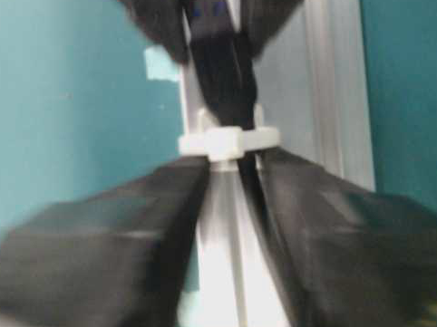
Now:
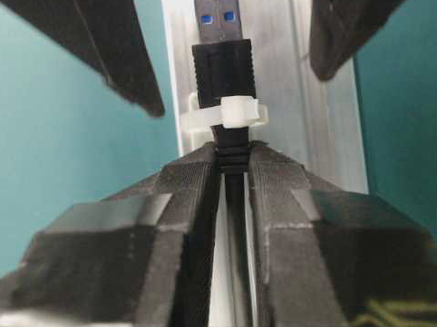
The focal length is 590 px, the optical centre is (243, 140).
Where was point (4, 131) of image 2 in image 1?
out of view
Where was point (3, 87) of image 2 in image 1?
out of view
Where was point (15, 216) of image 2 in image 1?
out of view
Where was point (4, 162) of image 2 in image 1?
out of view
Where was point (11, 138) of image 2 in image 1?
out of view
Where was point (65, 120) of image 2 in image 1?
out of view
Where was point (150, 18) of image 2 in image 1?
out of view
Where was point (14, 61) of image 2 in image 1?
out of view
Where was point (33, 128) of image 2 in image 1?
out of view
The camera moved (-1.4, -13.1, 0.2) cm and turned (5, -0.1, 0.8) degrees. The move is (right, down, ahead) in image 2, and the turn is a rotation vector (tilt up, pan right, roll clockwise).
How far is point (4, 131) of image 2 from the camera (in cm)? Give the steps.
Match in image 1: out of view, so can't triangulate
Depth ≈ 21.0 cm
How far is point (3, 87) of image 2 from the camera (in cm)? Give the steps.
Match in image 1: out of view, so can't triangulate
Depth ≈ 21.1 cm
